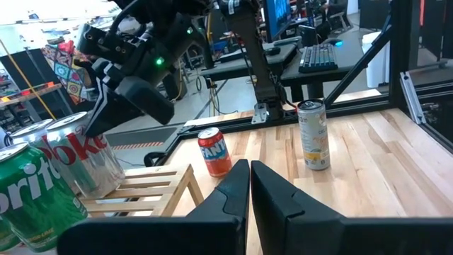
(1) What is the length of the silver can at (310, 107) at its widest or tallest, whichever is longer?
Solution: 15.9 centimeters
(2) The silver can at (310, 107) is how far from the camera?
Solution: 47.5 centimeters
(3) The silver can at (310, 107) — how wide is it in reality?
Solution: 5.4 centimeters
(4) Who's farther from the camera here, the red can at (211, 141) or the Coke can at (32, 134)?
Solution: the red can
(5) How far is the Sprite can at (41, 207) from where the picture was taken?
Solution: 24.6 centimeters
